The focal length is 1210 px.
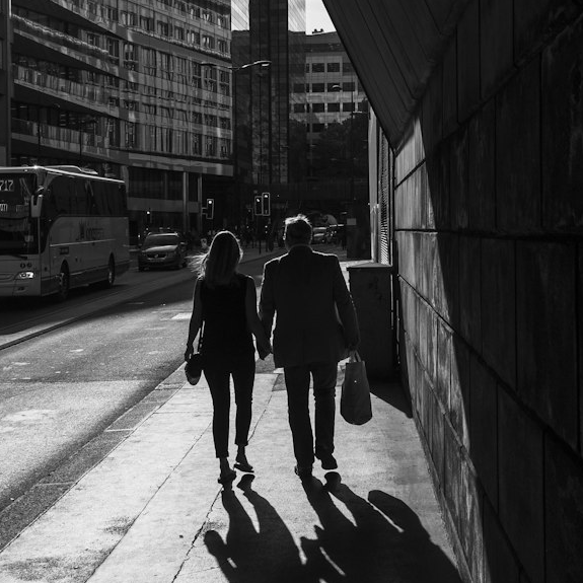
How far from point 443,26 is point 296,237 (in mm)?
3105

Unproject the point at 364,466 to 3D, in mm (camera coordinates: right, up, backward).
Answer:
(516, -1241, -8534)

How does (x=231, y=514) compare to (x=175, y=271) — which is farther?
(x=175, y=271)

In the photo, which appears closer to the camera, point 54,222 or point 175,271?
point 54,222

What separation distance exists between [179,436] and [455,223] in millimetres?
5567

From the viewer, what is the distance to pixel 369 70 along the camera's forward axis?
10282mm

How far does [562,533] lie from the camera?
2.71 metres

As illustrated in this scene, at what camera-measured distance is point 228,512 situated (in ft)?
23.7

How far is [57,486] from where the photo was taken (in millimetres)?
8828

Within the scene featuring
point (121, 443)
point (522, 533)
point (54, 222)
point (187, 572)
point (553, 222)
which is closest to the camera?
point (553, 222)

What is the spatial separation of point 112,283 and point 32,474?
29.0 meters

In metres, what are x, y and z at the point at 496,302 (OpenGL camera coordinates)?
(0.65, -0.04, -3.83)

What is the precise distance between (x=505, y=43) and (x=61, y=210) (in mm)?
28000

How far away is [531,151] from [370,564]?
3.38 meters

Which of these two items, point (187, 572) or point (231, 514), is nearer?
point (187, 572)

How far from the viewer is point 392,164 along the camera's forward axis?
40.6ft

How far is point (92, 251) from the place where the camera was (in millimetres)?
34468

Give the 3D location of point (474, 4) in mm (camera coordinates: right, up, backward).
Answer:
(660, 1037, -4382)

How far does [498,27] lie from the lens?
3746 millimetres

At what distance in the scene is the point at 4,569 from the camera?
6268 mm

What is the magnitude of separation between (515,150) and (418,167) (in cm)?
470

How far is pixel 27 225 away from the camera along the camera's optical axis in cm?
2863

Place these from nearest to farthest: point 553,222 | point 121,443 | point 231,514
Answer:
1. point 553,222
2. point 231,514
3. point 121,443
